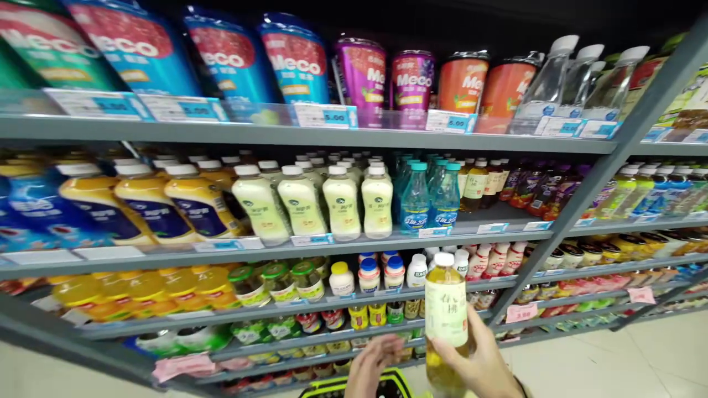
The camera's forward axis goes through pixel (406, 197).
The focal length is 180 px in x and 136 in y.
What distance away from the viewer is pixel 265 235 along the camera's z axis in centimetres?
35.1

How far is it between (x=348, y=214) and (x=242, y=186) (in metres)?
0.188

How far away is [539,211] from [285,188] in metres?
0.677

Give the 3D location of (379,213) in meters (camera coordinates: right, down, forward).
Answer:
(-0.055, 0.045, 0.364)

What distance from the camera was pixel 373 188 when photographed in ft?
1.097

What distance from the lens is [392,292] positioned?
53.3cm

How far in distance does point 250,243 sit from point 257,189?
0.494 ft

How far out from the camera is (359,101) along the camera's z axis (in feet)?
0.919

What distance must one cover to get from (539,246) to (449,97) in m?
0.583

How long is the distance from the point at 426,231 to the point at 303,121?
34.9 cm

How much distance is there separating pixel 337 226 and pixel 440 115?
13.06 inches

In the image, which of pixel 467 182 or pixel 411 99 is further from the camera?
pixel 467 182

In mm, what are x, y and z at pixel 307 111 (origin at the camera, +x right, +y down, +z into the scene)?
(-134, -156, 242)

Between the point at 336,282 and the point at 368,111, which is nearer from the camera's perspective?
the point at 368,111

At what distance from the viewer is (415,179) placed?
35.3 cm

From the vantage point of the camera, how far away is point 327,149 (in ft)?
1.962

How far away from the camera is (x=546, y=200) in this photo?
21.15 inches

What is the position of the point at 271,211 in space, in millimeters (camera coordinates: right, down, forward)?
(-256, 36, 336)

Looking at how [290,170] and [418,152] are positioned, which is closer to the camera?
[290,170]

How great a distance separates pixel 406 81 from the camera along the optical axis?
27.7 cm

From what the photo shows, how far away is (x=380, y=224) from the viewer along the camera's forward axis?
381 millimetres
